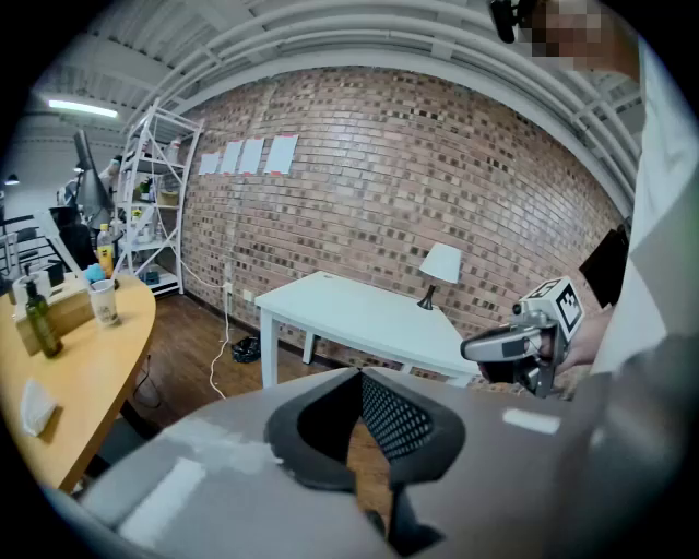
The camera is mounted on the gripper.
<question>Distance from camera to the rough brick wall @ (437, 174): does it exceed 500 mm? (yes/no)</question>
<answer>yes</answer>
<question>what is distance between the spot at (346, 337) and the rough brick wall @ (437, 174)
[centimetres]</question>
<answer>103.3 cm</answer>
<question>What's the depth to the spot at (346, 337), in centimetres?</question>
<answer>49.9 cm</answer>
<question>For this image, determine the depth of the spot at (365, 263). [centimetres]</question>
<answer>103.0 cm</answer>
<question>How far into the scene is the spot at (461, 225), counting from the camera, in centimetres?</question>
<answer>86.6 cm</answer>
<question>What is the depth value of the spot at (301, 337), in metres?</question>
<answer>1.249 m</answer>
